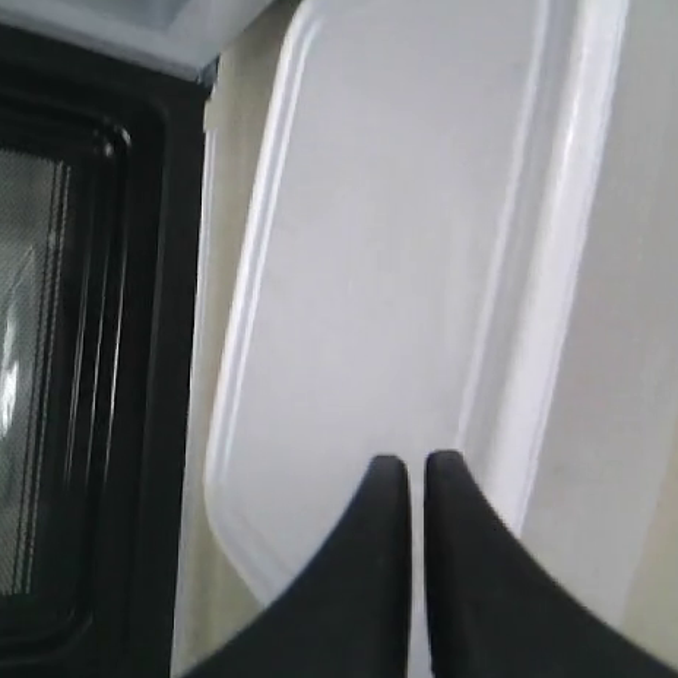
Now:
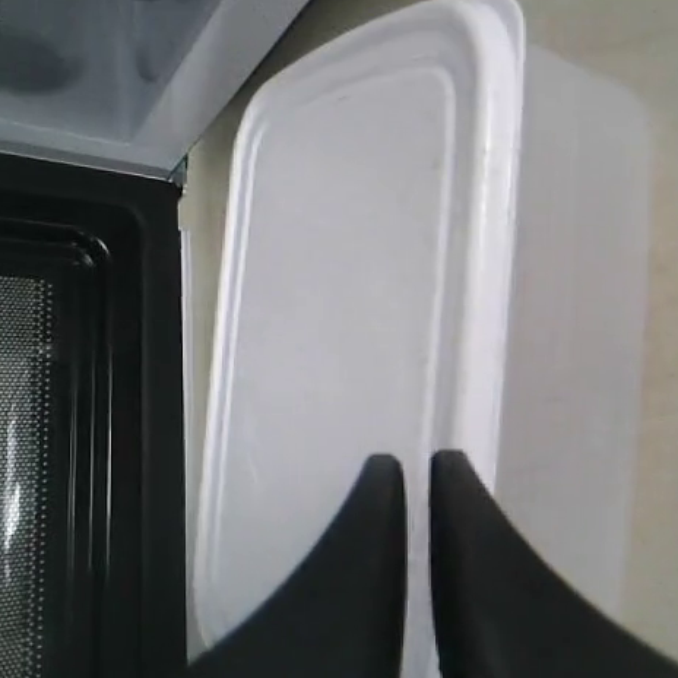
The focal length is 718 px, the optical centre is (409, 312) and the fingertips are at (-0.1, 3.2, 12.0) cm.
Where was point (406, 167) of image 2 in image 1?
[483, 70]
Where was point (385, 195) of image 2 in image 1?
[454, 99]
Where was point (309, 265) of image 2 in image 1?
[358, 170]
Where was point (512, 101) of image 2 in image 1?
[617, 5]
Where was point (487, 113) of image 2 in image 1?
[586, 19]
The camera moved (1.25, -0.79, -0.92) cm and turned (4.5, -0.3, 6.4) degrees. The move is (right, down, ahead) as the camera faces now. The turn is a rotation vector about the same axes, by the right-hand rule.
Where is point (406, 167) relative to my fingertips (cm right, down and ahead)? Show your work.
Same point in image 1: (483, 70)
Lens distortion: small
With the camera's turn undone = (483, 70) rotated by (-4.5, 0.3, -6.4) degrees = (461, 124)
Disparity in x = 461 − 406 = 55 px
Pixels from centre = 461 − 409 = 52 px
Depth = (focal length × move right − pixels from centre × move ahead) ÷ disparity = (718 × 1.25 − 52 × (-0.92)) ÷ 55 = (897.5 − (-47.84)) ÷ 55 = 945.34 ÷ 55 = 17.2 cm
Right of the camera = (x − centre x) × depth ÷ focal length = (406 − 409) × 17.2 ÷ 718 = -0.1 cm
Down from the camera = (y − centre y) × depth ÷ focal length = (167 − 312) × 17.2 ÷ 718 = -3.5 cm
Offset = (right, down, depth) − fingertips = (-0.1, -3.5, 17.2) − (-0.1, 3.2, 12.0) = (0.0, -6.7, 5.2) cm
Between the fingers? no
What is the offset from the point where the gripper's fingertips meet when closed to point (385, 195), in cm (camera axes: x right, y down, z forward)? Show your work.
Same point in image 1: (454, 99)
Lens distortion: small
With the camera's turn undone = (454, 99) rotated by (-4.5, 0.3, -6.4) degrees = (436, 155)
Disparity in x = 436 − 385 = 51 px
Pixels from centre = 436 − 409 = 27 px
Depth = (focal length × move right − pixels from centre × move ahead) ÷ disparity = (718 × 1.25 − 27 × (-0.92)) ÷ 51 = (897.5 − (-24.84)) ÷ 51 = 922.34 ÷ 51 = 18.1 cm
Right of the camera = (x − centre x) × depth ÷ focal length = (385 − 409) × 18.1 ÷ 718 = -0.6 cm
Down from the camera = (y − centre y) × depth ÷ focal length = (195 − 312) × 18.1 ÷ 718 = -2.9 cm
Offset = (right, down, depth) − fingertips = (-0.6, -2.9, 18.1) − (-0.1, 3.2, 12.0) = (-0.5, -6.1, 6.1) cm
Between the fingers? no
